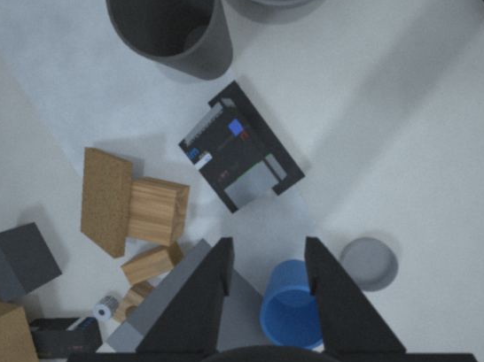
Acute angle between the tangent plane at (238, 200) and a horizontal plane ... 18°
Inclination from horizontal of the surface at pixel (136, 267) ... 0°
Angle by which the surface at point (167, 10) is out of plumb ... 7°
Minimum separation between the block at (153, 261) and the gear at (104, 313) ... 2.4 in
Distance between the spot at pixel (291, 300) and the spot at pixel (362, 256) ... 4.3 in
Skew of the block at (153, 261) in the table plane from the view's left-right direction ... 24°
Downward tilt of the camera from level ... 77°
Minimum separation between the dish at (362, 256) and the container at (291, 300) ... 1.1 in
